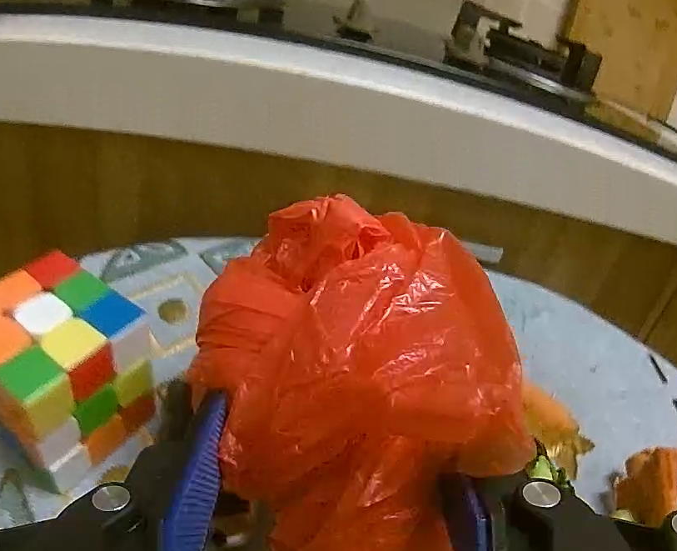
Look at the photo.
Input: So how far away from us is the colourful puzzle cube seen at [54, 371] in this picture? A rough figure will do.
Output: 14cm
Input: Give a pixel on the crumpled red plastic bag, and its distance along the optical axis in centimetres.
Output: [362, 363], 10cm
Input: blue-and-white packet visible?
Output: No
